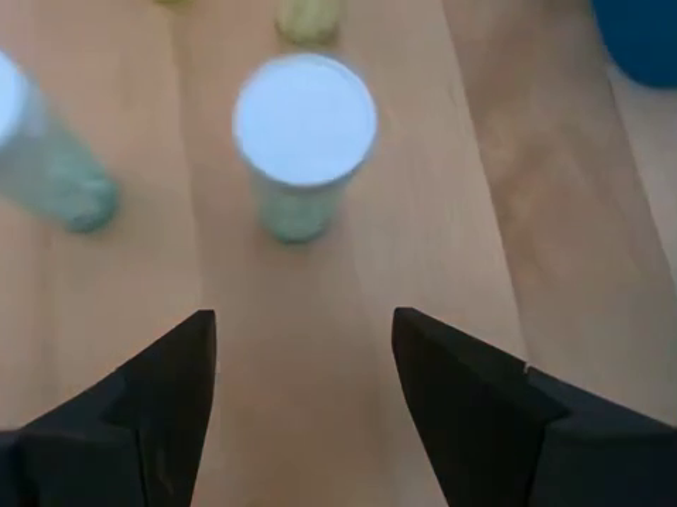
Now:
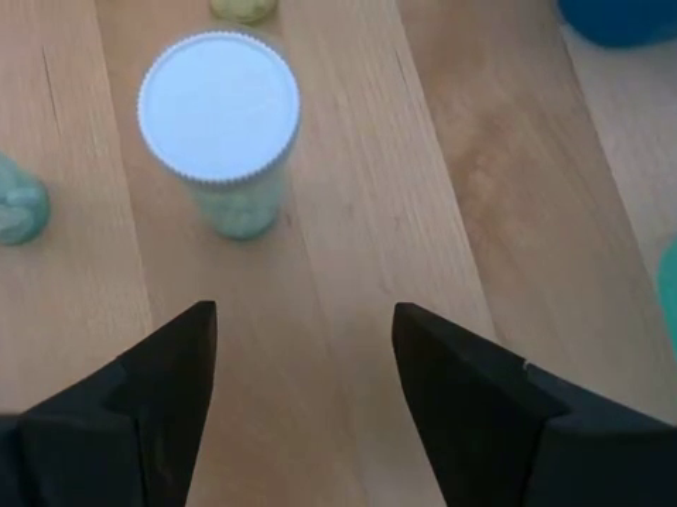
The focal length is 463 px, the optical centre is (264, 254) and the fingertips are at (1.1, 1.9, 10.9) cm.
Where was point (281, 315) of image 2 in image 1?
[323, 315]
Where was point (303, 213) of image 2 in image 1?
[352, 221]
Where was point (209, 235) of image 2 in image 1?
[263, 235]
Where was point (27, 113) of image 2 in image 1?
[103, 113]
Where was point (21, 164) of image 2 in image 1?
[93, 159]
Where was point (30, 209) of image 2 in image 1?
[98, 200]
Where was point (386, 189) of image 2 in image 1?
[431, 205]
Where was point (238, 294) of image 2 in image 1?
[283, 293]
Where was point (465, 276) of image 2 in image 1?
[500, 290]
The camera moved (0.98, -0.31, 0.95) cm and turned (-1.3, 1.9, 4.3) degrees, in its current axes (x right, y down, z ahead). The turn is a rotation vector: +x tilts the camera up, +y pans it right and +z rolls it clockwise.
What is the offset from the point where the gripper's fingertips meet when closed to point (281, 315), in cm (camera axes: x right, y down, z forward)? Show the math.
Same point in image 1: (323, 315)
Lens distortion: small
Without the rotation = (323, 315) rotated by (1.3, -1.9, -4.3) degrees = (311, 300)
Parallax in x = 311 - 281 = 30 px
Pixels from centre = 311 - 264 = 47 px
Depth = (focal length * move right - pixels from centre * move ahead) / parallax = (463 * 0.98 - 47 * 0.95) / 30 = (453.74 - 44.65) / 30 = 409.09 / 30 = 13.6 cm
Right of the camera = (x - centre x) * depth / focal length = (281 - 264) * 13.6 / 463 = 0.5 cm
Down from the camera = (y - centre y) * depth / focal length = (315 - 254) * 13.6 / 463 = 1.8 cm
From the fingertips = (right, down, depth) - fingertips = (0.5, 1.8, 13.6) - (1.1, 1.9, 10.9) = (-0.6, -0.1, 2.7) cm
Between the fingers? no
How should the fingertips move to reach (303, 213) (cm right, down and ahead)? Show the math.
Same point in image 1: (352, 221)
Lens distortion: small
Without the rotation = (352, 221) rotated by (1.3, -1.9, -4.3) degrees = (333, 205)
Parallax in x = 333 - 303 = 30 px
Pixels from centre = 333 - 264 = 69 px
Depth = (focal length * move right - pixels from centre * move ahead) / parallax = (463 * 0.98 - 69 * 0.95) / 30 = (453.74 - 65.55) / 30 = 388.19 / 30 = 12.9 cm
Right of the camera = (x - centre x) * depth / focal length = (303 - 264) * 12.9 / 463 = 1.1 cm
Down from the camera = (y - centre y) * depth / focal length = (213 - 254) * 12.9 / 463 = -1.1 cm
From the fingertips = (right, down, depth) - fingertips = (1.1, -1.1, 12.9) - (1.1, 1.9, 10.9) = (0.0, -3.0, 2.0) cm
Between the fingers? no
